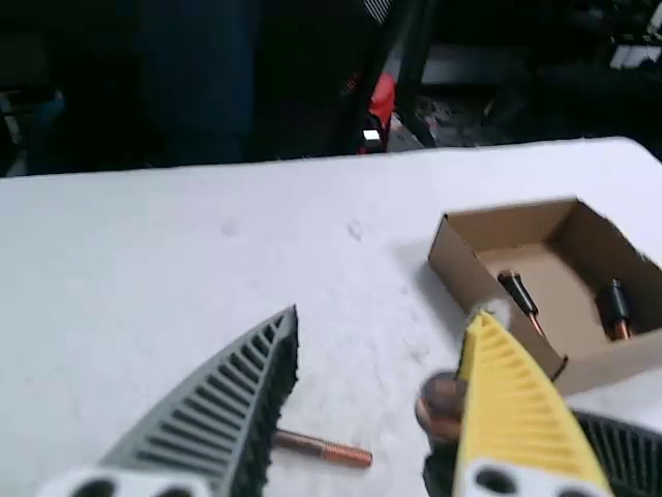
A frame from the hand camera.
Could you estimate how far pixel (261, 429) is from the camera, in meters? Format: JSON
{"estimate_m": 0.09}
Pixel (146, 334) or pixel (439, 191), farther from camera? Format: JSON
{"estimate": "pixel (439, 191)"}
the camera and pixel (441, 273) less than 0.2 m apart? Format: JSON
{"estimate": false}
What distance separates pixel (137, 286) from the camera, in meters? Format: JSON
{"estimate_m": 0.32}
How far is it from pixel (521, 44) over to pixel (439, 191), in meters? Format: JSON
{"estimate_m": 1.73}
Next: pixel (301, 89) or pixel (521, 44), which is closer to the camera? Format: JSON
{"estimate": "pixel (301, 89)"}
how far away is pixel (146, 334) from pixel (441, 273)
Give it in meters. Format: JSON
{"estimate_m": 0.22}
